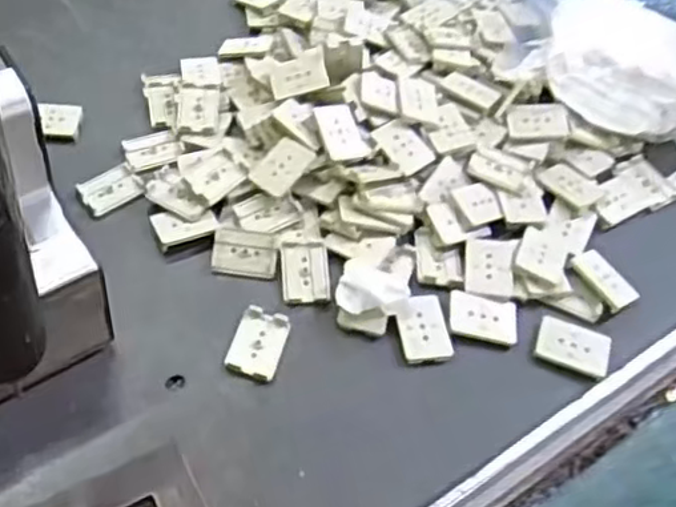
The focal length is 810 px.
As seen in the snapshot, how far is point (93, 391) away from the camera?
431 mm

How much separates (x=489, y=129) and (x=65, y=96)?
0.29 meters

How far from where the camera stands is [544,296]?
0.49m

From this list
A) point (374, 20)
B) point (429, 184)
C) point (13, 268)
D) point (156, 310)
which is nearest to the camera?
point (13, 268)

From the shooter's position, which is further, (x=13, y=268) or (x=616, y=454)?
(x=616, y=454)

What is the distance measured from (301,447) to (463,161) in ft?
0.69

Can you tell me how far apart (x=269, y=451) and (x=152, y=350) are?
8.4 centimetres

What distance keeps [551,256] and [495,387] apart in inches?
3.52

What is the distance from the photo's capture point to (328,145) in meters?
0.50

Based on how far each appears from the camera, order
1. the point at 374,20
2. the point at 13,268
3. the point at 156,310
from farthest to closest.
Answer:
the point at 374,20
the point at 156,310
the point at 13,268

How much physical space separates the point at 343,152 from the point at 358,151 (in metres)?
0.01

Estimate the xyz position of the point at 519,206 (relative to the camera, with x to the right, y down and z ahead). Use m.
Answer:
(0.111, -0.030, 0.522)

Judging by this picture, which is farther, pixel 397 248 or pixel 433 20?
pixel 433 20

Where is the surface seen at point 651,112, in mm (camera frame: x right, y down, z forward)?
(205, -95, 558)

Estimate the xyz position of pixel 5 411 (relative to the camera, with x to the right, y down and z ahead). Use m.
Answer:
(-0.172, 0.082, 0.415)

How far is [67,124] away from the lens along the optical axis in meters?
0.52

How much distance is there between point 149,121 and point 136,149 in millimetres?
26

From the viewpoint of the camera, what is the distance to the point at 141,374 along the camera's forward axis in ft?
1.44

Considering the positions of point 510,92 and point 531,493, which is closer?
point 531,493

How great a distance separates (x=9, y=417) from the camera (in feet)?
1.35

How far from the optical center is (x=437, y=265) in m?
0.50

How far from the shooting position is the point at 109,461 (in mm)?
412

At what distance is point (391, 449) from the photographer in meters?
0.44
